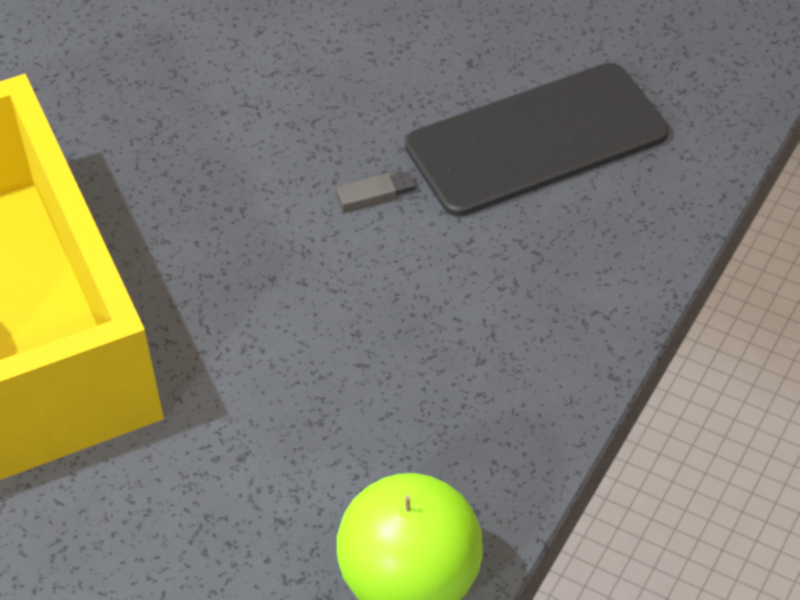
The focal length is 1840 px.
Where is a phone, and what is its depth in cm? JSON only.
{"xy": [535, 138], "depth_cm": 106.8}
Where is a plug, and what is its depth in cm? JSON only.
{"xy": [373, 191], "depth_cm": 104.5}
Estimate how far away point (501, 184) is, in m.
1.046
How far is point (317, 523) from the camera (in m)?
0.915
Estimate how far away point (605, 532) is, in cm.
193.5
